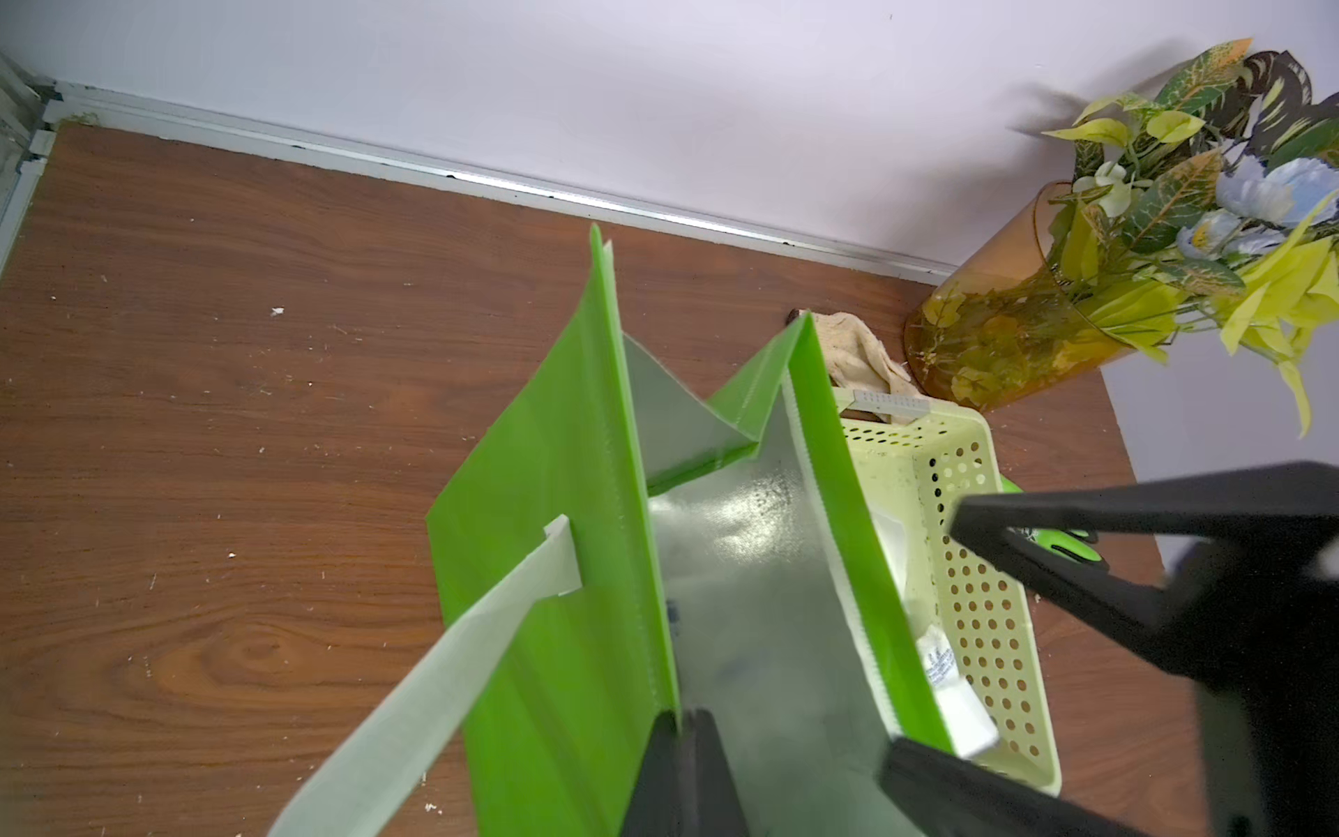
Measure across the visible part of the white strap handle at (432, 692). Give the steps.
True span ≈ 1.6 cm
Edge pixels: (409, 671), (462, 721)
Span in pixels = √((462 - 409)² + (721 - 671)²) = 73 px
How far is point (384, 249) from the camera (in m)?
0.409
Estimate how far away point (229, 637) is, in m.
0.301
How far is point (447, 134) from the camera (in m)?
0.433
